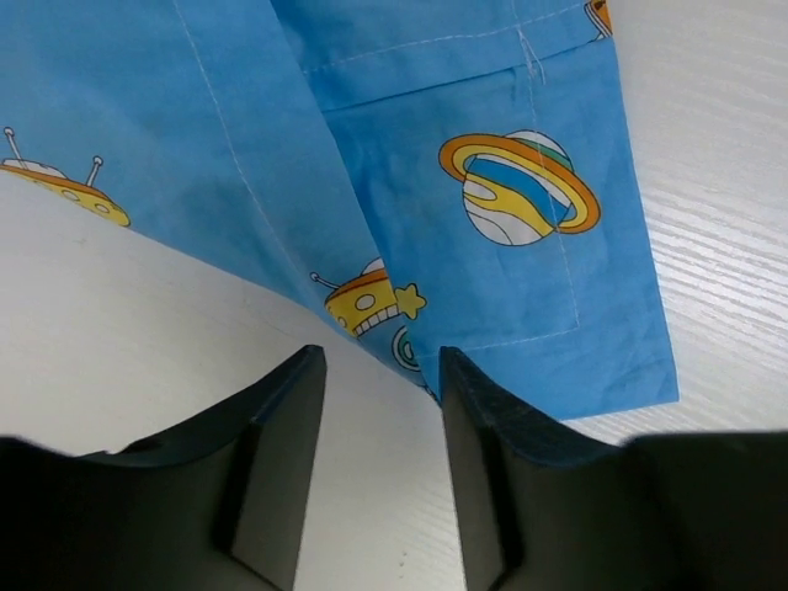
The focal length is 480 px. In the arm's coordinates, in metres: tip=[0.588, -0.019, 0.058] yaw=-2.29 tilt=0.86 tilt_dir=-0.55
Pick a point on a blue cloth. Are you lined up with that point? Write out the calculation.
Blue cloth: pixel (406, 165)
Where the gripper would land if lowered vertically: (378, 355)
Offset right in the picture ≈ 0.006 m
Offset up in the picture ≈ 0.063 m
Picture right, in the arm's axes = (cos(yaw), sin(yaw)) = (cos(-2.29), sin(-2.29)) = (-0.659, -0.752)
Picture up, in the arm's axes = (-sin(yaw), cos(yaw)) = (0.752, -0.659)
Move = offset right · picture right + offset up · picture up = 0.006 · (-0.659, -0.752) + 0.063 · (0.752, -0.659) = (0.043, -0.046) m
Goal = tip + move = (0.588, -0.019) + (0.043, -0.046) = (0.631, -0.065) m
Length of the move = √(0.043² + (-0.046)²) = 0.063 m
Lined up (within 0.02 m)? 0.063 ≥ 0.02, so no
